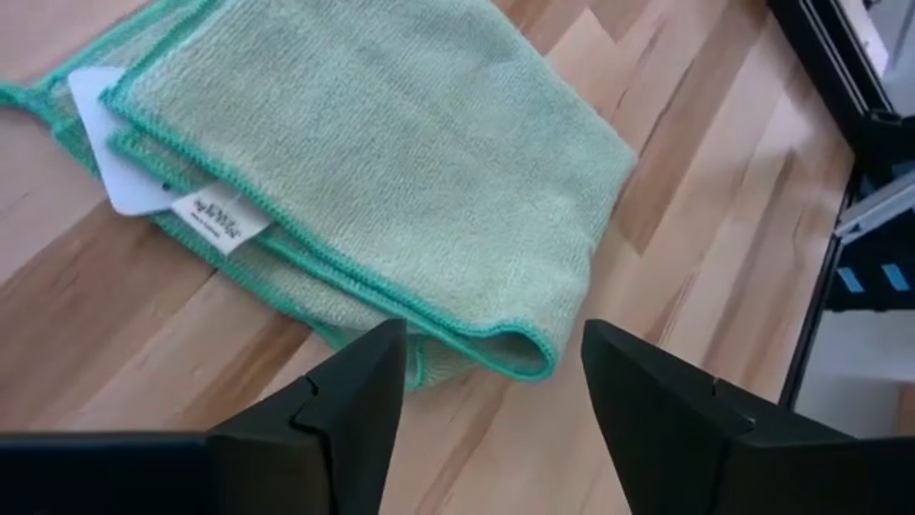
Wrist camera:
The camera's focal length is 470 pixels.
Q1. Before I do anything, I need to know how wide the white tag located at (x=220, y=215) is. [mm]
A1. 24 millimeters

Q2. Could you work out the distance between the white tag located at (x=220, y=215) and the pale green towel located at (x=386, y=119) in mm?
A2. About 83 millimeters apart.

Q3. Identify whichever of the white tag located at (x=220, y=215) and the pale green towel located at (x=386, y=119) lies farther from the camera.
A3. That would be the pale green towel.

